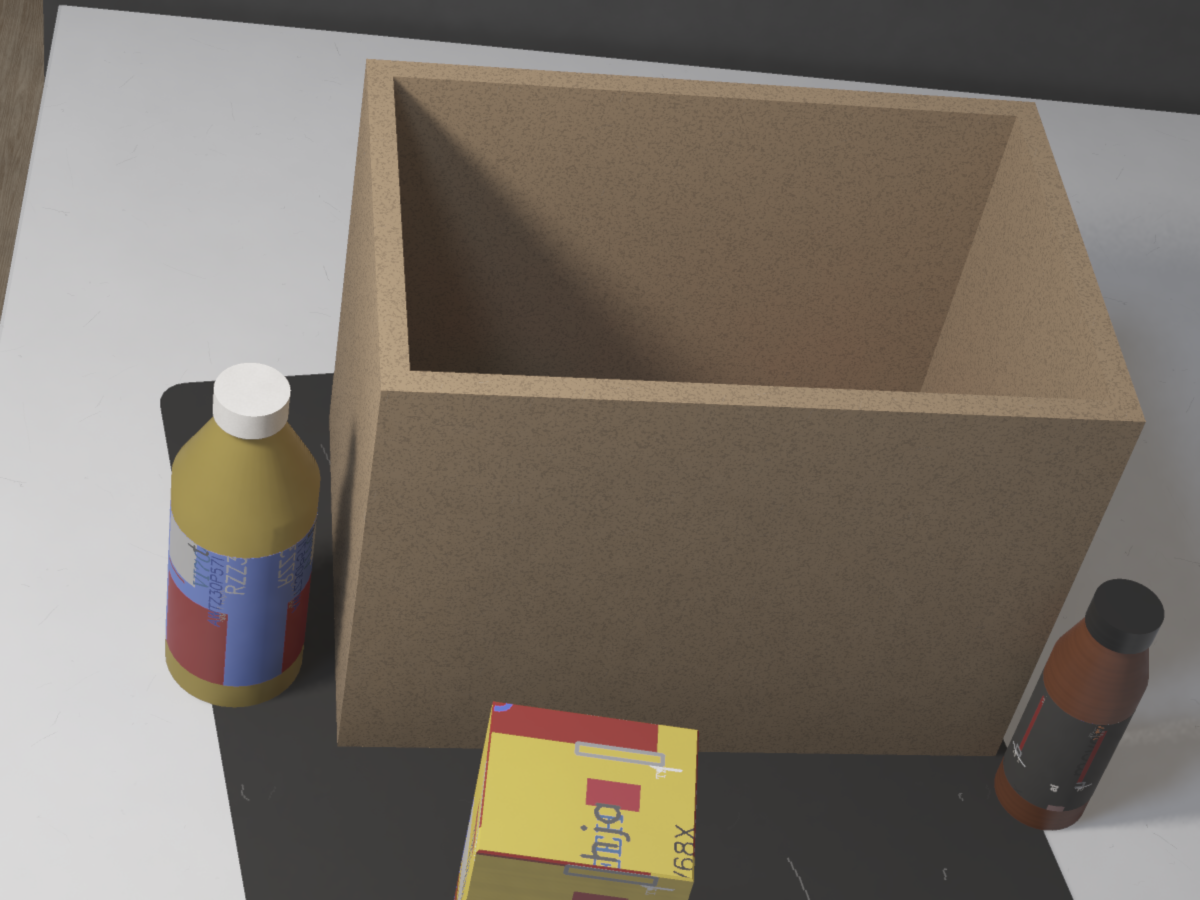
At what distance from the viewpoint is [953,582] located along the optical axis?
100.3 cm

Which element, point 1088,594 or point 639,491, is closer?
point 639,491

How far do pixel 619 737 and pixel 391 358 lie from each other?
17.1 cm

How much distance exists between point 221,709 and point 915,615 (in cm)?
30.4

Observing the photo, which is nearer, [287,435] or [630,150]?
[287,435]

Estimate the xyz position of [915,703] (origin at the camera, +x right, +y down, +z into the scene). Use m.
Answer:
(0.140, 0.112, 1.062)

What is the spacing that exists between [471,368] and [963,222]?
0.796 ft

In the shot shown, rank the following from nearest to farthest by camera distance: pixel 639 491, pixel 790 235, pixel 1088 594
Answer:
pixel 639 491 < pixel 790 235 < pixel 1088 594

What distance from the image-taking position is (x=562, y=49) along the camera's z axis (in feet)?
4.689

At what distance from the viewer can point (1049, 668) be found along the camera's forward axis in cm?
102.3

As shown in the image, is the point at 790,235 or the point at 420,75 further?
the point at 790,235

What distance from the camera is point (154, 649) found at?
106.8 centimetres

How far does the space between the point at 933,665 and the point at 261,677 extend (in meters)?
0.292

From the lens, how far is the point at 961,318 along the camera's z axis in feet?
3.719

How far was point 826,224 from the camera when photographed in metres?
1.105

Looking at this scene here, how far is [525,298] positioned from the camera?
3.677 feet

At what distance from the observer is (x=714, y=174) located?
1076 mm

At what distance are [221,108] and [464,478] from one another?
0.480 metres

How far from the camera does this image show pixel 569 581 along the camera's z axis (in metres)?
0.979

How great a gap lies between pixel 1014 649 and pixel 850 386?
0.194 metres

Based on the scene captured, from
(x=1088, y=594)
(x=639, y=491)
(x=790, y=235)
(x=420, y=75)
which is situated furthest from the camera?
(x=1088, y=594)

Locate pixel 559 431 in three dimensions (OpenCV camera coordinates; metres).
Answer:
(-0.015, -0.007, 0.914)

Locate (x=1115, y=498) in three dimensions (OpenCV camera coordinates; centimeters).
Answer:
(26.4, 2.5, 122.8)
